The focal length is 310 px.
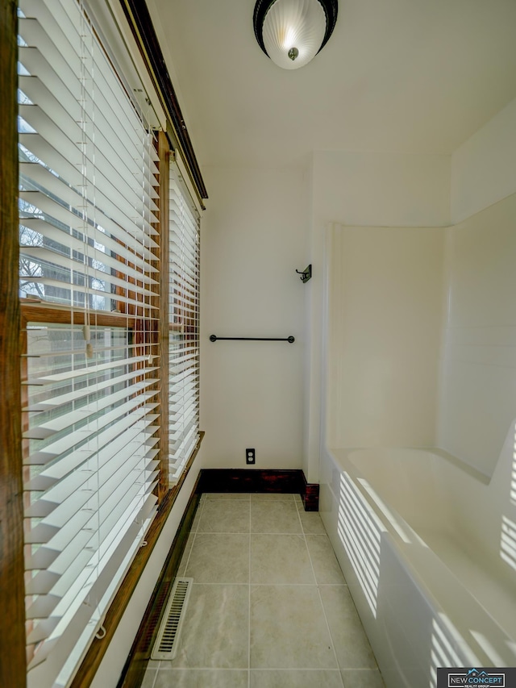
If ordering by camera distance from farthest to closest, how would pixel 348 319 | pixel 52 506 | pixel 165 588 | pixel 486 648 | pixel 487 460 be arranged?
1. pixel 348 319
2. pixel 487 460
3. pixel 165 588
4. pixel 486 648
5. pixel 52 506

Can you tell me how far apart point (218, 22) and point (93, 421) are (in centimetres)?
153

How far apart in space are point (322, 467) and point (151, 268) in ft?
5.30

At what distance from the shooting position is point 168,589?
1.38 metres

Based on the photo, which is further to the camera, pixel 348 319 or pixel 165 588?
pixel 348 319

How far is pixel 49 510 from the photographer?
1.81 ft

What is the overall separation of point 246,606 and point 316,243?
1998 millimetres

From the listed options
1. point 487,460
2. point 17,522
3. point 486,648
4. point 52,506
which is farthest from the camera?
point 487,460

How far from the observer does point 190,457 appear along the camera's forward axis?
70.4 inches

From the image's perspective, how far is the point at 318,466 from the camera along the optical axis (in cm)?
209

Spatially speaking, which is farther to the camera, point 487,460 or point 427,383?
point 427,383

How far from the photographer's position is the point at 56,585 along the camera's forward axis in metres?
0.61

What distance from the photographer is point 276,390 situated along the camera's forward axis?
2.32 m

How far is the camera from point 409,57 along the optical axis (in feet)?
4.39

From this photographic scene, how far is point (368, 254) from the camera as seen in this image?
2.01m

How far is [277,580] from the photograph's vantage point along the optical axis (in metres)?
1.49

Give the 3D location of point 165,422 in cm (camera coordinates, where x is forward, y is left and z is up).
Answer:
(128, 38, -32)

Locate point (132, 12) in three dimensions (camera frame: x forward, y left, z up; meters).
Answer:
(0.84, 0.34, 0.90)

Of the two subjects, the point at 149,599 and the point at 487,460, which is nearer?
the point at 149,599

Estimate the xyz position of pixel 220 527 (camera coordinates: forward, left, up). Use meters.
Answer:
(1.89, 0.23, -1.12)

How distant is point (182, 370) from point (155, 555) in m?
0.80

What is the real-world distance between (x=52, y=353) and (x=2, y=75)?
16.1 inches

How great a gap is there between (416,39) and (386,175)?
32.6 inches
